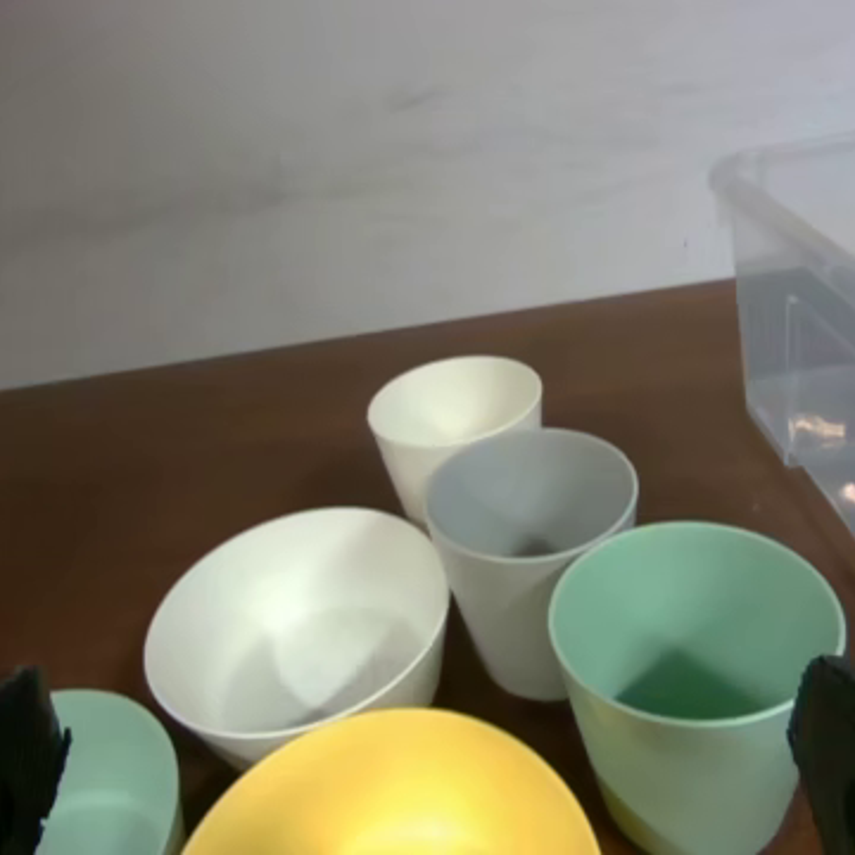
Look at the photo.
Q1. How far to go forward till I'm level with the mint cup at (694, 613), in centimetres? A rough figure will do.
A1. 13 centimetres

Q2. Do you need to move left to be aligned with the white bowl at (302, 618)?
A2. Yes

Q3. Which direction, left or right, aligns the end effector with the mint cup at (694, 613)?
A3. Right

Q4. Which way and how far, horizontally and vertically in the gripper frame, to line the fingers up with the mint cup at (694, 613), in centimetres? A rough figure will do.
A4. 9 centimetres right, 9 centimetres down

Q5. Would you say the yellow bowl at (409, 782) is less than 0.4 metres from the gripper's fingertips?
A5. Yes

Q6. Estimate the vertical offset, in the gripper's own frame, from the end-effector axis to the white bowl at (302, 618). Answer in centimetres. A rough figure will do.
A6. 16 centimetres down

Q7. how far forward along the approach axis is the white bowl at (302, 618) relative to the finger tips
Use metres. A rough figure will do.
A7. 0.21 metres

